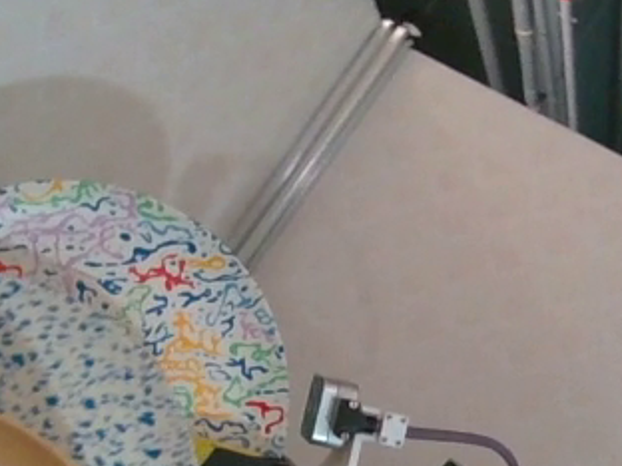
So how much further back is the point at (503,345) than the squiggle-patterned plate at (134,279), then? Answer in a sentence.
I'd say 31.9 cm.

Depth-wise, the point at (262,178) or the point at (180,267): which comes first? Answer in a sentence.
The point at (180,267) is closer.

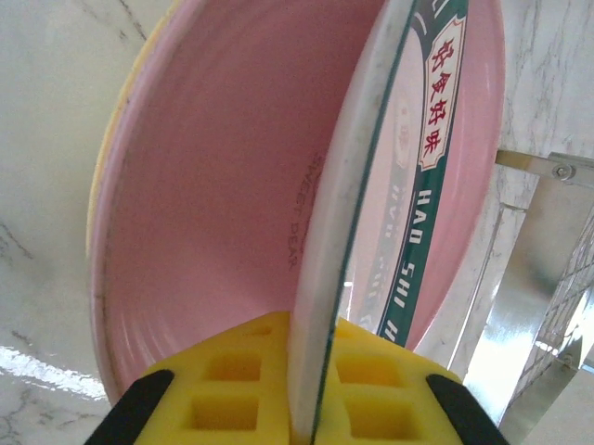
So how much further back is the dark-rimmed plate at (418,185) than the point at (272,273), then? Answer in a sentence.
I'd say 4.0 cm.

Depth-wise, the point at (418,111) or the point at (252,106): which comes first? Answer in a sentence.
The point at (252,106) is closer.

